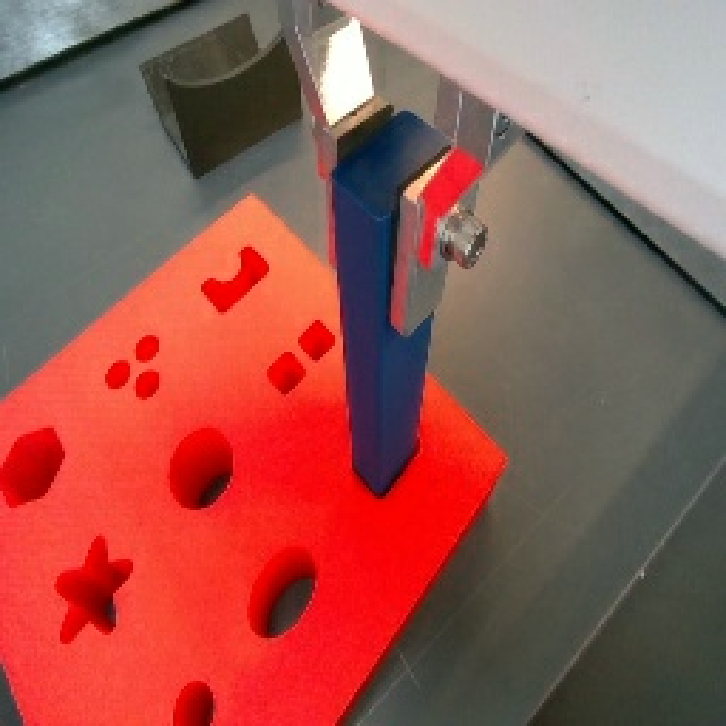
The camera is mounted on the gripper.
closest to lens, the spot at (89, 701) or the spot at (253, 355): The spot at (89, 701).
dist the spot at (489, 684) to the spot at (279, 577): 12.3 centimetres.
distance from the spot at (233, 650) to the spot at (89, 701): 6.5 centimetres.
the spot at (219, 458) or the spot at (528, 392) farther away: The spot at (528, 392).
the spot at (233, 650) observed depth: 20.5 centimetres.
